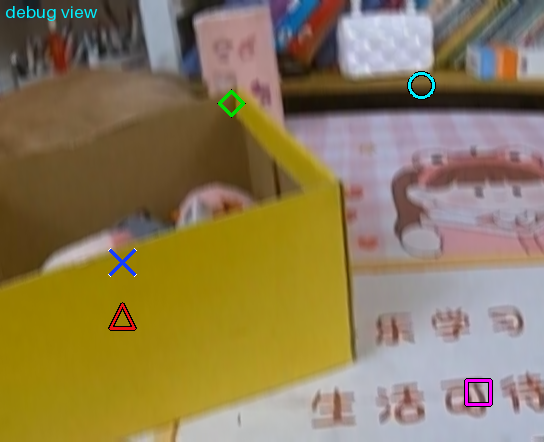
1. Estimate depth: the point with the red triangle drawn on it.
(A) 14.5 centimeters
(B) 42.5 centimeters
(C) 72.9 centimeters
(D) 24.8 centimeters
(D) 24.8 centimeters
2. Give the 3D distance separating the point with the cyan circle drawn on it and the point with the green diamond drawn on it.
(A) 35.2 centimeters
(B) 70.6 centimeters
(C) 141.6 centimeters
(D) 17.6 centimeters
(A) 35.2 centimeters
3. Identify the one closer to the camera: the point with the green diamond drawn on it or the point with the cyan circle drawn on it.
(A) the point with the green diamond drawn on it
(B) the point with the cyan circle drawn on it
(A) the point with the green diamond drawn on it
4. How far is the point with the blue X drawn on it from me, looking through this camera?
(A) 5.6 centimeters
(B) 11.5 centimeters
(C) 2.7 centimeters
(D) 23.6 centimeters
(D) 23.6 centimeters
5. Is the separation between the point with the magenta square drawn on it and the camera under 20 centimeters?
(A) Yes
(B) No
(B) No
